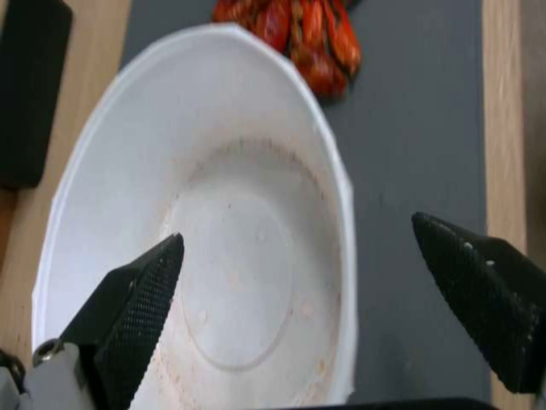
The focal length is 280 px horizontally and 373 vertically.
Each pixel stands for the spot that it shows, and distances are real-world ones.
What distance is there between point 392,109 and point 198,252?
0.189 meters

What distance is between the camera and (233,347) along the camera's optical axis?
233 millimetres

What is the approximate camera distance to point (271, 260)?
232mm

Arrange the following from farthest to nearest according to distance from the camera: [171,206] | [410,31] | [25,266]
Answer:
[25,266] → [171,206] → [410,31]

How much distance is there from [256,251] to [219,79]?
0.353 feet

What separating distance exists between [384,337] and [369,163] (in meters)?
0.095

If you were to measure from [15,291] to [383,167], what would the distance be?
458 millimetres

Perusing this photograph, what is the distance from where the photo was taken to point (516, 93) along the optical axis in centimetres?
18.6

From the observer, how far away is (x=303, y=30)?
23.5 centimetres

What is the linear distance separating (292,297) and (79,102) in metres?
0.355

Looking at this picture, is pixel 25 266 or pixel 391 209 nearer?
pixel 391 209

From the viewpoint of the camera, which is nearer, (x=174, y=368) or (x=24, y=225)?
(x=174, y=368)

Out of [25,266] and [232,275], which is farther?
[25,266]

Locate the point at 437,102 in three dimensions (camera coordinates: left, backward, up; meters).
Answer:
(-0.120, -0.201, 0.057)

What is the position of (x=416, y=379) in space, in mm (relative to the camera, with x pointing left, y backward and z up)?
(-95, -182, -85)

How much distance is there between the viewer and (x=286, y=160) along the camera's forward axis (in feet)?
0.767

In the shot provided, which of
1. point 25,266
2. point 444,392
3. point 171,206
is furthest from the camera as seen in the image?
point 25,266

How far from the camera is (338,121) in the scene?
0.227 m

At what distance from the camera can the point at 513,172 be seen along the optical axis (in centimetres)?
18.1

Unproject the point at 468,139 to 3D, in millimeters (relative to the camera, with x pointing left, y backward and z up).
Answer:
(-136, -191, 35)

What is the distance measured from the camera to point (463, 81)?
19.7 cm

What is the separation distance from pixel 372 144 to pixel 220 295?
15.7 centimetres

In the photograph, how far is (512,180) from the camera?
0.180 metres
